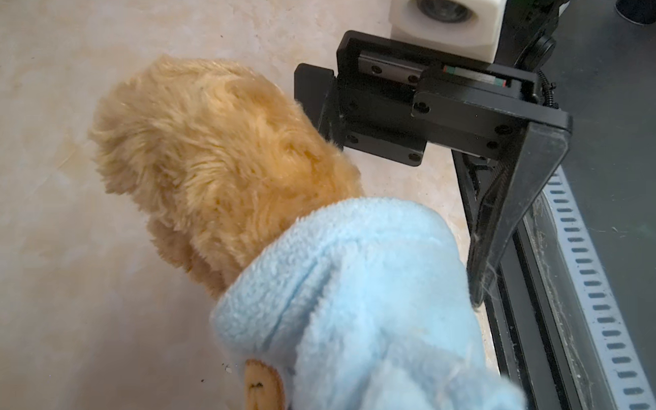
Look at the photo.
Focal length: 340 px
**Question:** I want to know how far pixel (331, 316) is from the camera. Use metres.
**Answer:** 0.073 metres

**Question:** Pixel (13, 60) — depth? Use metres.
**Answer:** 0.460 metres

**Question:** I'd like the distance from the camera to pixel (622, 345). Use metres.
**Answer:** 0.305 metres

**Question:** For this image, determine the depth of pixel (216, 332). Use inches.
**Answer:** 3.6 inches

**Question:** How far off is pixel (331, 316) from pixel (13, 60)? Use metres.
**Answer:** 0.589 metres

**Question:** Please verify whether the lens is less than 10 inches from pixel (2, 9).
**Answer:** no

